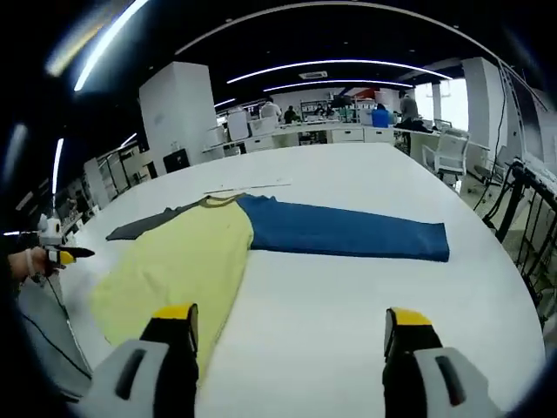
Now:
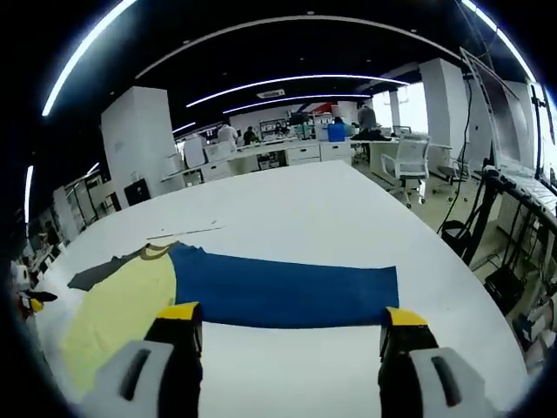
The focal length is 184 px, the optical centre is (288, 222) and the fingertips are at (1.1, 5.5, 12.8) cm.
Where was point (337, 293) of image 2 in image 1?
[399, 236]
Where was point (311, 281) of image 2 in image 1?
[376, 226]
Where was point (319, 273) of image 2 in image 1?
[382, 221]
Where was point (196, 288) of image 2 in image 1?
[273, 227]
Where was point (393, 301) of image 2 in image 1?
[443, 248]
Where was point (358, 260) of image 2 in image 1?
[412, 217]
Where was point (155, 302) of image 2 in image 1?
[227, 241]
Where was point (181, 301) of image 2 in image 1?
[259, 237]
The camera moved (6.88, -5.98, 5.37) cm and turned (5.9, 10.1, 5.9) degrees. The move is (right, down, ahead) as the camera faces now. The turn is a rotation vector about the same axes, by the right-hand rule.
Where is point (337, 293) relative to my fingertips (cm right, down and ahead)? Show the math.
Same point in image 1: (399, 236)
Lens distortion: too large to triangulate
Depth ≈ 22.2 cm
Right of the camera ≈ 6.3 cm
Down from the camera ≈ 9.4 cm
From the fingertips = (right, down, depth) - fingertips = (6.3, 9.4, 22.2) - (1.1, 5.5, 12.8) = (5.2, 3.9, 9.4) cm
Between the fingers? no
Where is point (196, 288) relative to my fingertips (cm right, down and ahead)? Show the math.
Same point in image 1: (273, 227)
Lens distortion: too large to triangulate
Depth ≈ 25.5 cm
Right of the camera ≈ -14.9 cm
Down from the camera ≈ 10.7 cm
From the fingertips = (right, down, depth) - fingertips = (-14.9, 10.7, 25.5) - (1.1, 5.5, 12.8) = (-16.0, 5.2, 12.7) cm
Between the fingers? no
